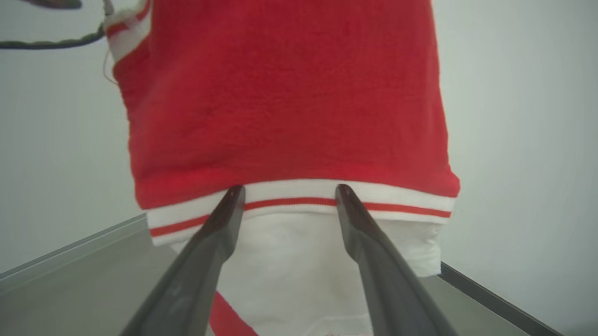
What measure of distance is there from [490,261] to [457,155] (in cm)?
25.3

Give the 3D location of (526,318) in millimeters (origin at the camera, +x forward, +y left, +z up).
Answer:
(468, -497, -293)

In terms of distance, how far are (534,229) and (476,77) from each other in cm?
30.3

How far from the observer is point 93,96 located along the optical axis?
0.47 metres

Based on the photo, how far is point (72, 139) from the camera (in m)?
0.47

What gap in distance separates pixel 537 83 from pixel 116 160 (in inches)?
33.70

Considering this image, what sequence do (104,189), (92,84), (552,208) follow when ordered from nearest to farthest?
(552,208)
(92,84)
(104,189)

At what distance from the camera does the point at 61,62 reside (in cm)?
41.6

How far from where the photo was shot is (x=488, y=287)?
0.52m

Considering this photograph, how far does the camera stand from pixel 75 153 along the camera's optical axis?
490 mm

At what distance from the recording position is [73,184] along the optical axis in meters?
0.51

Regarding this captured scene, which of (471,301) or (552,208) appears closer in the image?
(552,208)

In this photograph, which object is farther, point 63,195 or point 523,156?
point 63,195

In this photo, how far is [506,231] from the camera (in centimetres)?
44.8

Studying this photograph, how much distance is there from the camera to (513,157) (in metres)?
0.40

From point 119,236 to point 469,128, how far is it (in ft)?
2.94

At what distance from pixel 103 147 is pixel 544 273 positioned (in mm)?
979

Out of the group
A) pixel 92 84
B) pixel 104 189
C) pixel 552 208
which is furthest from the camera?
pixel 104 189

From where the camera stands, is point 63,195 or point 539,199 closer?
point 539,199

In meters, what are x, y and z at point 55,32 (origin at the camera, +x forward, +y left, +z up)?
(0.397, 0.461, 0.287)

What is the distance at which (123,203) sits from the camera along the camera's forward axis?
0.60 m

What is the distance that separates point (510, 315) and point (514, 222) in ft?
0.78

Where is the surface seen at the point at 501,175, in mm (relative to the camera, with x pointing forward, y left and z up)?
(421, -382, 17)
